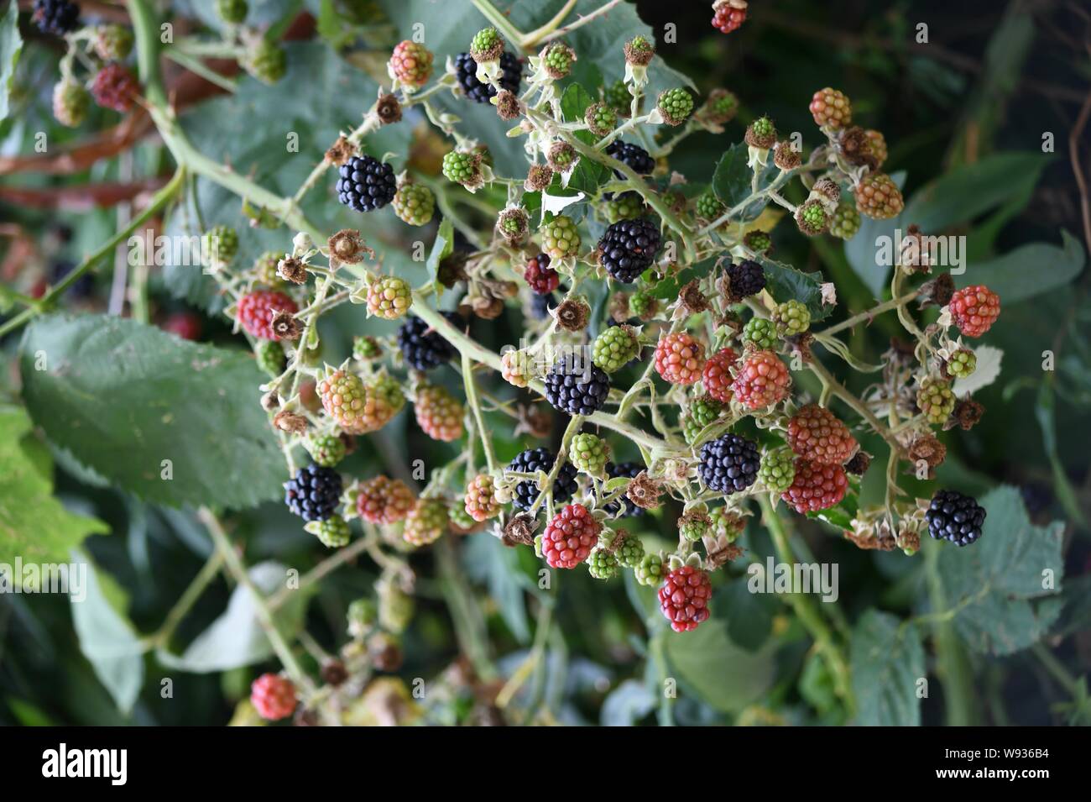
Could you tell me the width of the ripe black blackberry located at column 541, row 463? 0.016 m
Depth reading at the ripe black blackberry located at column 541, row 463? 0.368 m
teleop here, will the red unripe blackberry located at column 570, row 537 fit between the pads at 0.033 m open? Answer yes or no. Yes
